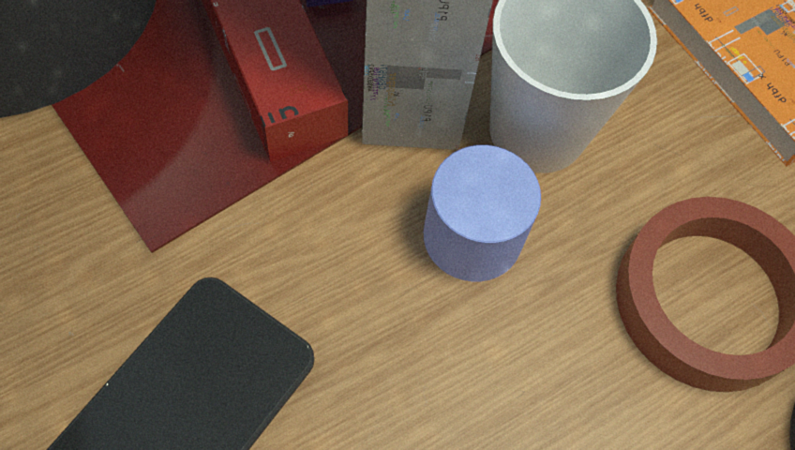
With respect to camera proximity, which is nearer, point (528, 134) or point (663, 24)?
point (528, 134)

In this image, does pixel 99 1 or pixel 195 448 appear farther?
pixel 99 1

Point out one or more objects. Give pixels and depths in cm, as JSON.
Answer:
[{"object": "cup", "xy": [567, 63], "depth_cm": 50.3}]

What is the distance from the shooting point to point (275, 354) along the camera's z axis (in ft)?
1.459

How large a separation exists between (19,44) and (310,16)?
0.170 m

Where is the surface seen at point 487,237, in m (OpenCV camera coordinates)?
(0.043, 0.006, 0.431)

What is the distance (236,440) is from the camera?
0.426 m

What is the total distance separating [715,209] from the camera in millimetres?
476

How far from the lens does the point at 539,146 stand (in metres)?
0.474

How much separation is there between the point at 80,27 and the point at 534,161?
25.5cm

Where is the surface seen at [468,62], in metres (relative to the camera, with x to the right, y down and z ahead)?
(0.034, -0.079, 0.432)

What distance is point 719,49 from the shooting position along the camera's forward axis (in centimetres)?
52.6

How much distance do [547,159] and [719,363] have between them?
13.8 centimetres

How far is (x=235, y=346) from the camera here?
446 millimetres

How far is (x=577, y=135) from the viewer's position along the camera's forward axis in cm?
45.9

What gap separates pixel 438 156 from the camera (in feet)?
1.669

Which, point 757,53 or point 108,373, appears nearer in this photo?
point 108,373

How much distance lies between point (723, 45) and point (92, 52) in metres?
0.364
